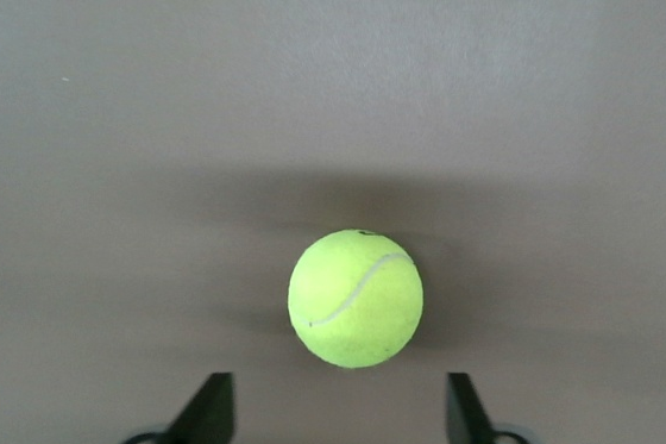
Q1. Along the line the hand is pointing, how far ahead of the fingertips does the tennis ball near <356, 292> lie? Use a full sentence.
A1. Ignoring sideways offset, the tennis ball near <356, 292> is ahead of the fingertips along the approach axis by 4.8 cm.

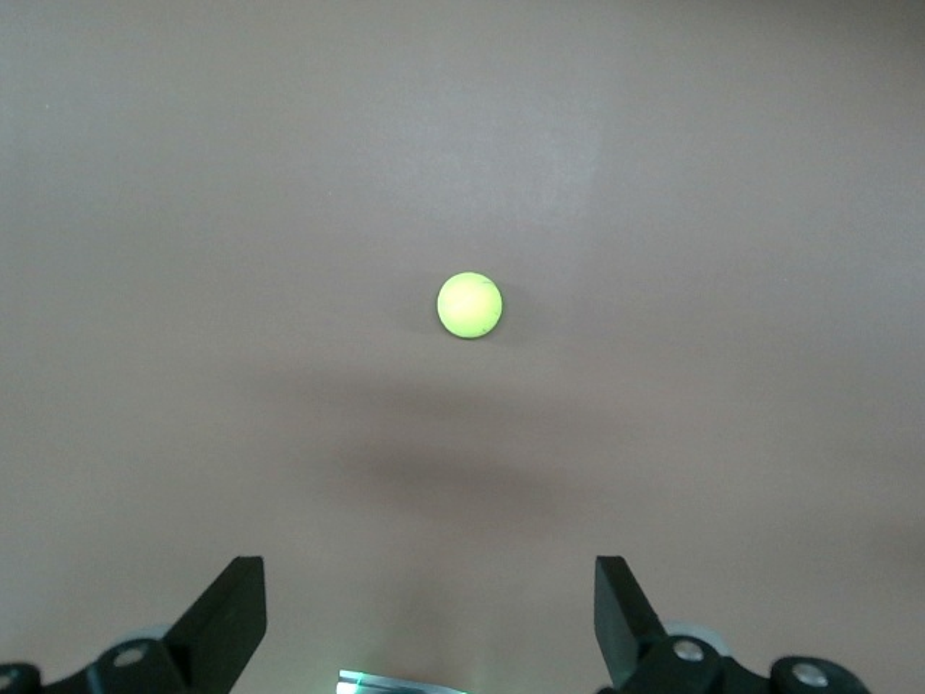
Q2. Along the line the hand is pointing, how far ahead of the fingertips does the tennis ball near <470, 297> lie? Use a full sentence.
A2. Ignoring sideways offset, the tennis ball near <470, 297> is ahead of the fingertips along the approach axis by 39.6 cm.

